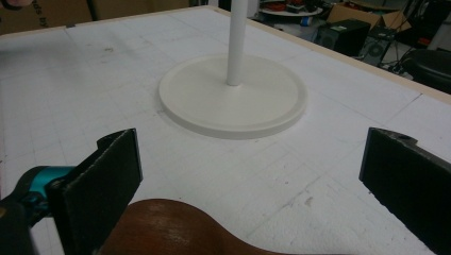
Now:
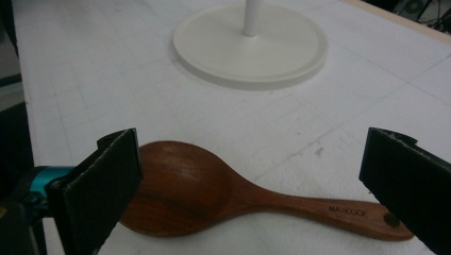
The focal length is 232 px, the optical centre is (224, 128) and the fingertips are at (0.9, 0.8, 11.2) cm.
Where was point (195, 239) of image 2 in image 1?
out of view
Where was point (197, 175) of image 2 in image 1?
[186, 236]
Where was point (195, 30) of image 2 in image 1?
[180, 80]
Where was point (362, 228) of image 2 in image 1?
out of view
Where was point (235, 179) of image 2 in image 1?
[226, 238]
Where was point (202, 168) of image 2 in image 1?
[191, 228]
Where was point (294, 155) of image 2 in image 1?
[284, 206]
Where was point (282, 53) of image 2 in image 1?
[265, 101]
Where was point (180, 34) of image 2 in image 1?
[165, 84]
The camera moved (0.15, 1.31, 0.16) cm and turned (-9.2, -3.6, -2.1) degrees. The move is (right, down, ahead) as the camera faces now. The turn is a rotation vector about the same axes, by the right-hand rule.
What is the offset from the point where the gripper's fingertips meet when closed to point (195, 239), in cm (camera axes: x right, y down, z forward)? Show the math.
In image 1: out of view, so can't triangulate
Depth by eye ≈ 14.8 cm
Right of the camera = (x - centre x) · depth / focal length = (195 - 224) · 14.8 / 232 = -1.9 cm
Down from the camera = (y - centre y) · depth / focal length = (239 - 128) · 14.8 / 232 = 7.1 cm
Offset = (right, down, depth) - fingertips = (-1.9, 7.1, 14.8) - (0.9, 0.8, 11.2) = (-2.8, 6.3, 3.6) cm
Would the fingertips close on that exact spot? no
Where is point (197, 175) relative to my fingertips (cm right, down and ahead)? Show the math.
In image 1: (186, 236)
Lens distortion: small
With the camera's turn undone = (186, 236) rotated by (9.2, 3.6, 2.1) degrees = (200, 192)
Disparity in y = 192 - 175 = 17 px
Pixels from centre = 192 - 128 = 64 px
Depth = (focal length · move down - pixels from centre · move ahead) / disparity = (232 · 1.31 - 64 · 0.16) / 17 = (303.92 - 10.24) / 17 = 293.68 / 17 = 17.3 cm
Right of the camera = (x - centre x) · depth / focal length = (197 - 224) · 17.3 / 232 = -2.0 cm
Down from the camera = (y - centre y) · depth / focal length = (175 - 128) · 17.3 / 232 = 3.5 cm
Offset = (right, down, depth) - fingertips = (-2.0, 3.5, 17.3) - (0.9, 0.8, 11.2) = (-2.9, 2.7, 6.1) cm
Would the fingertips close on that exact spot? no
